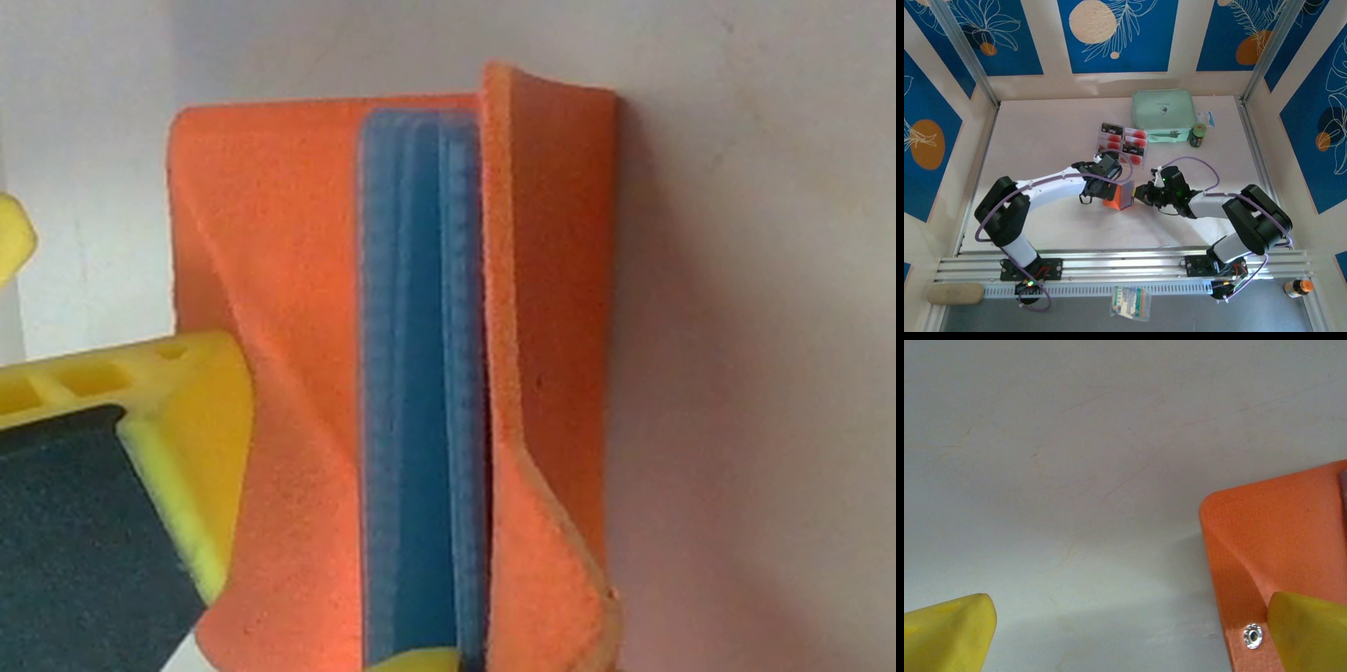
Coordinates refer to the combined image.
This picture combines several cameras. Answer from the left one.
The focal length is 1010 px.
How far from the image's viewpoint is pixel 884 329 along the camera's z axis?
106 millimetres

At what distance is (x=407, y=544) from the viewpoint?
104 millimetres

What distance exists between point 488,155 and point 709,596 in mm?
71

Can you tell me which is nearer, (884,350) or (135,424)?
(884,350)

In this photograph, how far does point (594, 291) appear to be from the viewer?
13.3 centimetres

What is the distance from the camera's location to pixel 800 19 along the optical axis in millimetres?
111

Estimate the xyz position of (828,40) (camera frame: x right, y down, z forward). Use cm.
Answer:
(4.1, -3.2, 10.8)

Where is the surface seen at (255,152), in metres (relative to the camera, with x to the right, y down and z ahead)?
(-0.030, -0.029, 0.158)

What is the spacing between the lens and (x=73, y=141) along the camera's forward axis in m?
0.447

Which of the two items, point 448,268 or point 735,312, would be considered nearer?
point 448,268

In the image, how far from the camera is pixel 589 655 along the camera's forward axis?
0.067 m

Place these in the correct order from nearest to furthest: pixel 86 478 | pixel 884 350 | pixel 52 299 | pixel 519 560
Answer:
pixel 519 560 < pixel 884 350 < pixel 86 478 < pixel 52 299

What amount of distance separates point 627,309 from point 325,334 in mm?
47

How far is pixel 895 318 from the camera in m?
0.105

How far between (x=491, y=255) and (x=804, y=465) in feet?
0.166

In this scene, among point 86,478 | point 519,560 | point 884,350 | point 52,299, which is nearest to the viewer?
point 519,560

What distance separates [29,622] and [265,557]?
0.048 m

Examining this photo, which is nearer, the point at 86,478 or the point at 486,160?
the point at 486,160

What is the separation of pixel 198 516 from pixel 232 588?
3.9cm

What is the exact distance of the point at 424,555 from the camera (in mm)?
103

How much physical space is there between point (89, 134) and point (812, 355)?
0.370m

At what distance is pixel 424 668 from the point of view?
8.6 centimetres

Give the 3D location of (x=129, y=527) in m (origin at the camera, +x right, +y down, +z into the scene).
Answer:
(-0.042, 0.025, 0.134)
